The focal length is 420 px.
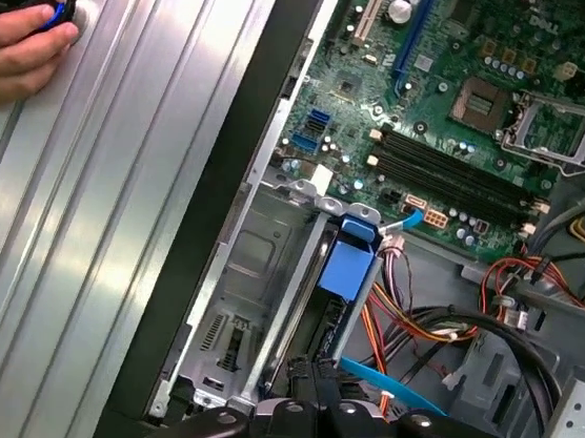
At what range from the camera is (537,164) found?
1.184 ft

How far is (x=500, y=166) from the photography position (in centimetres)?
36.2

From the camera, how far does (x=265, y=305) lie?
1.221 ft

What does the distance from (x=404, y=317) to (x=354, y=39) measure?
22.4cm

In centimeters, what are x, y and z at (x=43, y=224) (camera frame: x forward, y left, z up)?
(36.6, 22.6, -0.5)

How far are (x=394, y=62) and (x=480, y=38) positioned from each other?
3.00 inches

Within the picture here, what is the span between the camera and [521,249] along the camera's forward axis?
35.5 cm

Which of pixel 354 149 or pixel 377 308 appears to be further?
pixel 354 149

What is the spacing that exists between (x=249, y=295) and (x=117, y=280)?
122 millimetres

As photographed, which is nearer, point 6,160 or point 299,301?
point 299,301

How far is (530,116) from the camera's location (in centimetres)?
35.6

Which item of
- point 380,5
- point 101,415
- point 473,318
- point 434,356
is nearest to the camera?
point 101,415

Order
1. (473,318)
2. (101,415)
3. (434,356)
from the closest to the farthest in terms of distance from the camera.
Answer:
1. (101,415)
2. (473,318)
3. (434,356)

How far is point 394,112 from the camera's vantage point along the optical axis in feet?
1.171

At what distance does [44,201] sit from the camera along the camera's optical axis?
0.365 meters

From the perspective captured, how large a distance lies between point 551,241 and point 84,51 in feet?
1.475

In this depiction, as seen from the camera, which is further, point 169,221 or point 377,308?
point 169,221

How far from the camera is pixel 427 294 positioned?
37.5 cm

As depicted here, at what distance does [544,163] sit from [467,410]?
21.5cm

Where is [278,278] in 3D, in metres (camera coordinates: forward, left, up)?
(0.373, 0.013, -0.054)

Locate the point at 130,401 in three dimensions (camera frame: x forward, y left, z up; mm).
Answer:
(200, 80, -90)

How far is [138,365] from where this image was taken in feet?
0.653

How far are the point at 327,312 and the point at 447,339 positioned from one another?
0.145 meters
